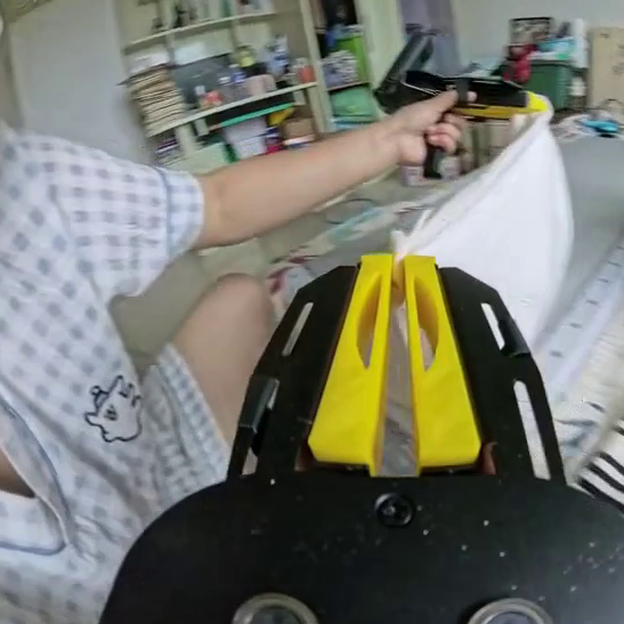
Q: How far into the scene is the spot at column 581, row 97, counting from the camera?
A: 134.2 cm
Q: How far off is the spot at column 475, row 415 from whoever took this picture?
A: 6.3 cm
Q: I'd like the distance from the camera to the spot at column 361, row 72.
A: 218.2 cm
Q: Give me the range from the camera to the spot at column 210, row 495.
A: 5.7 cm
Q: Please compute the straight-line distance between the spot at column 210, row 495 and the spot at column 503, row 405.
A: 6.3 cm
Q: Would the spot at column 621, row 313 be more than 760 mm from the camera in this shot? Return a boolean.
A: false
